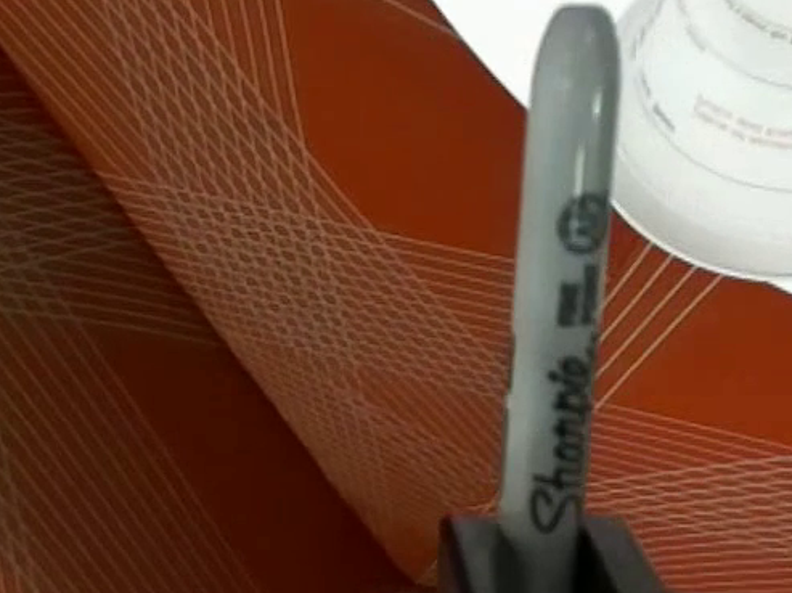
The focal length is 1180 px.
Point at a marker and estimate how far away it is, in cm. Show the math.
Position in the image: (575, 84)
Endpoints: (514, 331), (597, 337)
Span in pixels = sqrt((597 - 514)^2 + (337 - 331)^2) = 83 px
Real span: about 1.0 cm
Depth = focal length * real span / span in pixels = 1180 * 1.0 / 83 = 14.2 cm
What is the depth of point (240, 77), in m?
0.872
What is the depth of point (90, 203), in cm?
98.8
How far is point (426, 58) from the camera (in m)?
0.795
